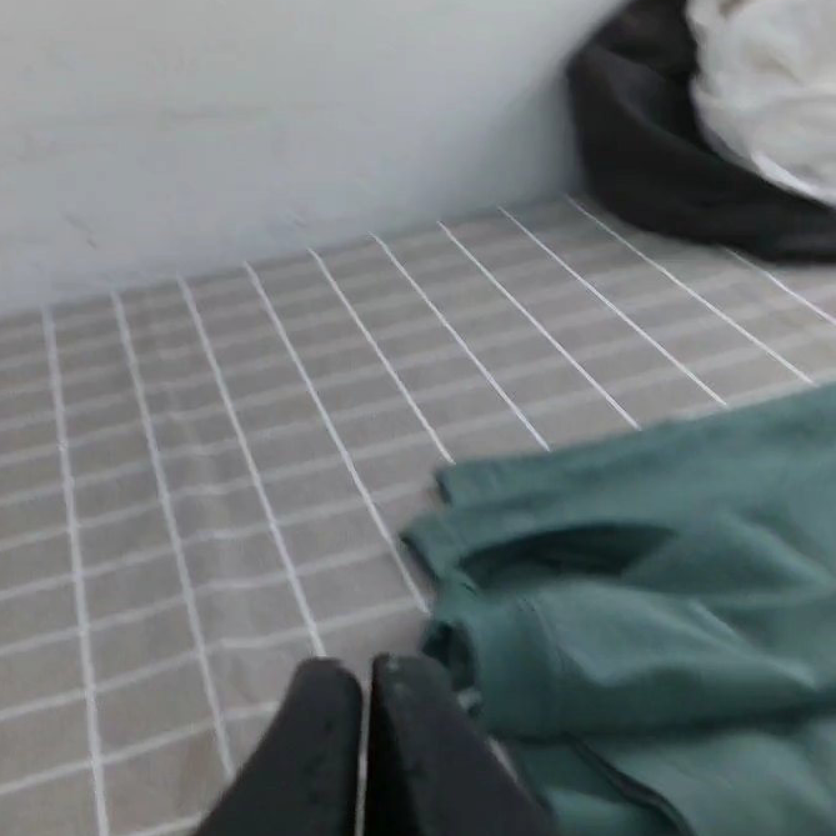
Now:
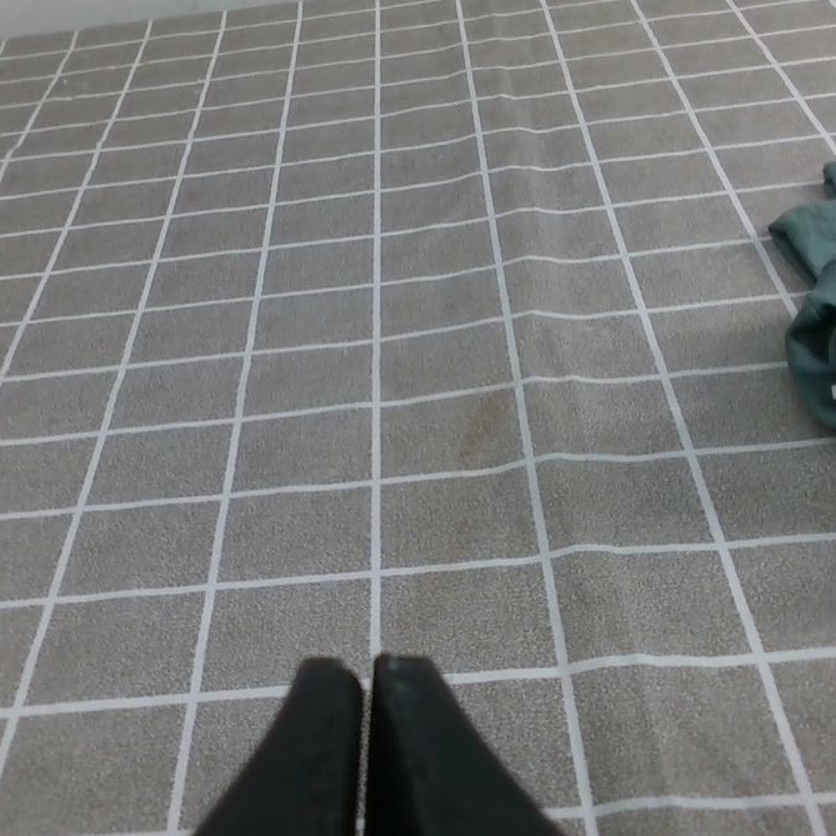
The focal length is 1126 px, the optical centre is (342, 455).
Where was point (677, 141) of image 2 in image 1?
[320, 451]
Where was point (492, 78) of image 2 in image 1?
[160, 395]
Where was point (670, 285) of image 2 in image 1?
[331, 600]
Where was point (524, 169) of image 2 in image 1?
[198, 491]
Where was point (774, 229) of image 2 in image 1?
[404, 538]
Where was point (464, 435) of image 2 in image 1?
[176, 779]
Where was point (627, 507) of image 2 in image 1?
hidden
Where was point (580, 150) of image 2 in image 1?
[243, 467]
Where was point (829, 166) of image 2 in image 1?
[438, 471]
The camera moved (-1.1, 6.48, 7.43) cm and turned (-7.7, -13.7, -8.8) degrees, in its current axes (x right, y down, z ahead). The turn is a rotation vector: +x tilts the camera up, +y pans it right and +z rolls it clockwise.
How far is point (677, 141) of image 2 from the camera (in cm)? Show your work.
Same point in image 1: (320, 451)
Lens distortion: small
Corrected for the turn = (320, 451) rotated by (7.7, 13.7, 8.8) degrees = (607, 314)
Parallax in y = 314 − 141 = 173 px
Pixels from centre = 314 − 455 = -141 px
Depth = (focal length × move down − pixels from centre × move ahead) / parallax = (1126 × 6.48 − (-141) × 7.43) / 173 = (7296.48 − (-1047.63)) / 173 = 8344.11 / 173 = 48.2 cm
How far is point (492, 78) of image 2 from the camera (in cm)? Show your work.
Same point in image 1: (160, 395)
Lens distortion: small
Corrected for the turn = (160, 395) rotated by (7.7, 13.7, 8.8) degrees = (453, 236)
Parallax in y = 236 − 78 = 158 px
Pixels from centre = 236 − 455 = -219 px
Depth = (focal length × move down − pixels from centre × move ahead) / parallax = (1126 × 6.48 − (-219) × 7.43) / 158 = (7296.48 − (-1627.17)) / 158 = 8923.65 / 158 = 56.5 cm
